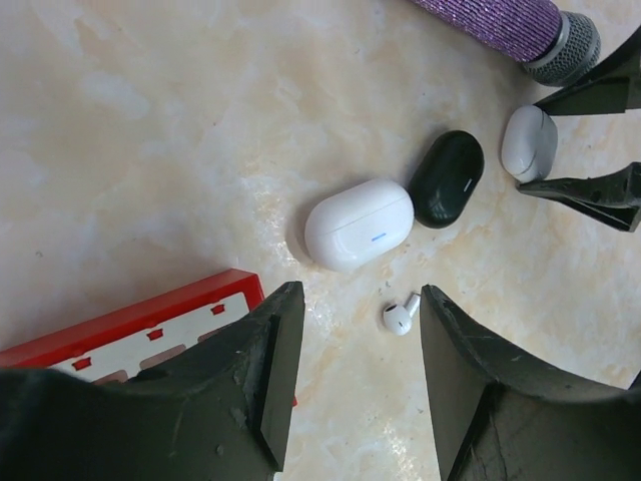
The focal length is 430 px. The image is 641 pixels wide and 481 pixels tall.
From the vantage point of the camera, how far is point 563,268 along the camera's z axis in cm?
35.1

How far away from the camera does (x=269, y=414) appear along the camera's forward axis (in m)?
0.086

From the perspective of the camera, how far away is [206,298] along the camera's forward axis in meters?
0.178

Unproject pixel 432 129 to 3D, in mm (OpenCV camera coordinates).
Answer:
(73, -72, 275)

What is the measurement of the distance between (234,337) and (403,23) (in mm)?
234

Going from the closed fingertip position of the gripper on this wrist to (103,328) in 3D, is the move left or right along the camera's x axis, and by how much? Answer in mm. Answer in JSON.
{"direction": "left", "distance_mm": 92}

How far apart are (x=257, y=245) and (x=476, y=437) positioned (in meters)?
0.166

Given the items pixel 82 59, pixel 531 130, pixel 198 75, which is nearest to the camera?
pixel 82 59

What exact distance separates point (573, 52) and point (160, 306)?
296 millimetres

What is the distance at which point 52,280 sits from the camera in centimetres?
18.0

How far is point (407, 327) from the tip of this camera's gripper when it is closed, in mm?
114

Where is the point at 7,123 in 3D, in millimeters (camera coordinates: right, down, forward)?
(-117, -44, 172)

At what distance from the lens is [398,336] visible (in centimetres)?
26.6

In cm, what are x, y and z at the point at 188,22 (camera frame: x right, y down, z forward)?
(-6.0, -10.0, 20.2)

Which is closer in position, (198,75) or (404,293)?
(198,75)

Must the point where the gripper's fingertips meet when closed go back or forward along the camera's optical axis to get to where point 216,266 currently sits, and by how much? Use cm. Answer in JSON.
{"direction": "forward", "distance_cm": 6.2}

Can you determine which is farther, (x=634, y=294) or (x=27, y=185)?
(x=634, y=294)

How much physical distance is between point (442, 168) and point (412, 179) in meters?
0.019

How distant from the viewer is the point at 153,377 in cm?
7.6

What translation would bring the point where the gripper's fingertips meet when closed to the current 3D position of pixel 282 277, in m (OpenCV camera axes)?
(-0.032, 0.000, 0.079)

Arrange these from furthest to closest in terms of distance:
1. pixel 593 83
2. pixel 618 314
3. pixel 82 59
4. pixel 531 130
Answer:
pixel 618 314 > pixel 531 130 > pixel 593 83 > pixel 82 59

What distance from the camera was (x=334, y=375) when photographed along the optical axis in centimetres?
24.4

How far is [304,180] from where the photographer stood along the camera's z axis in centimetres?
23.2

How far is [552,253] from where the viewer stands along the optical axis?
1.122 ft

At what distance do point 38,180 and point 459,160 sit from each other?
0.210 m

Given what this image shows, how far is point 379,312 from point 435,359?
162 millimetres
